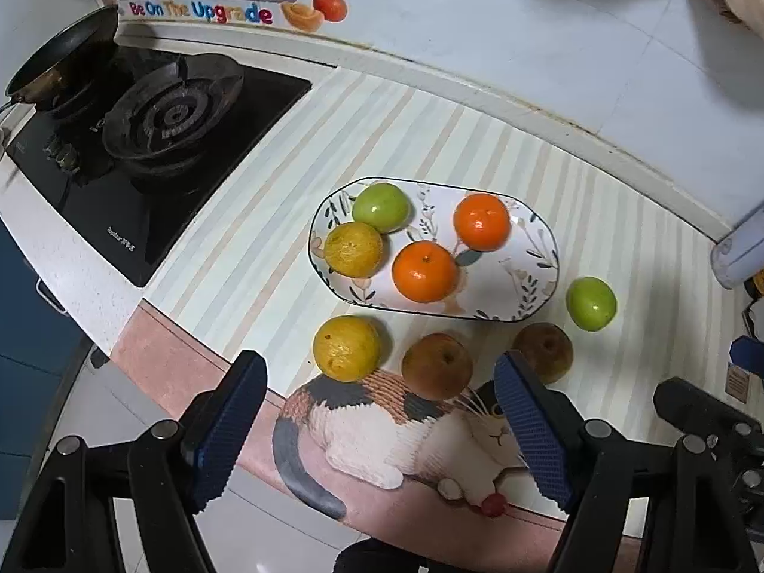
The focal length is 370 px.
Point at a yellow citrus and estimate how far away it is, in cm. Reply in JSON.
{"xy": [354, 249], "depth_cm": 34.5}
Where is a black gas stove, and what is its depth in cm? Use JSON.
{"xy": [161, 149], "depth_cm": 44.1}
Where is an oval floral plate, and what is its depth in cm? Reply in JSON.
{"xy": [531, 280], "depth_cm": 38.6}
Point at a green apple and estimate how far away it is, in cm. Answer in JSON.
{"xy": [590, 303], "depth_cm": 33.9}
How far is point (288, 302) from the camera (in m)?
0.382
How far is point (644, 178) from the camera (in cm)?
44.2
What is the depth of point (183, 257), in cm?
40.2
